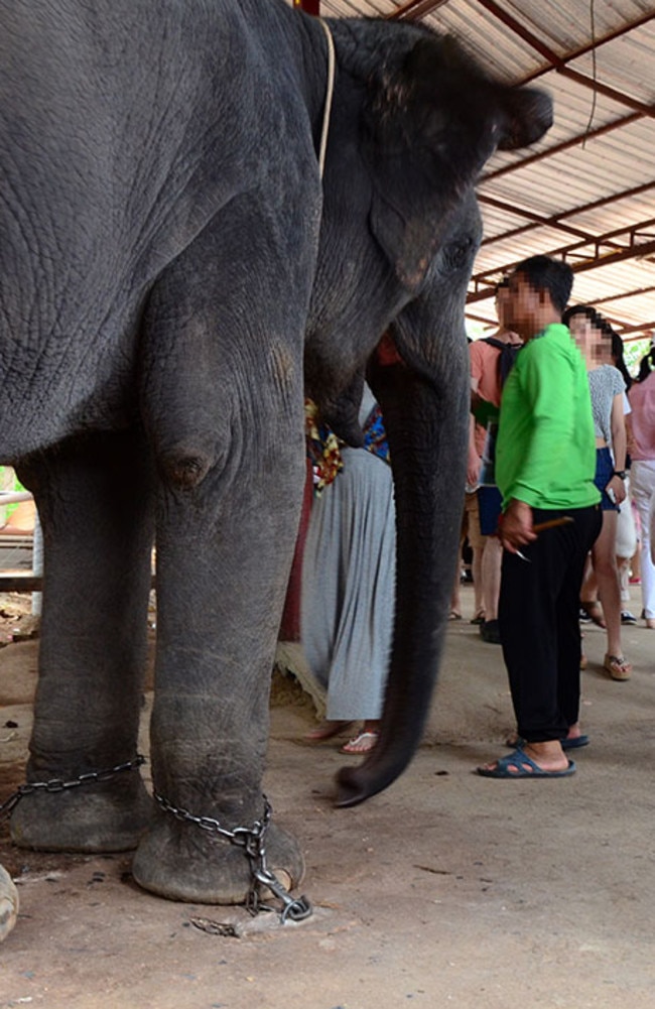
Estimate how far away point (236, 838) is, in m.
2.705
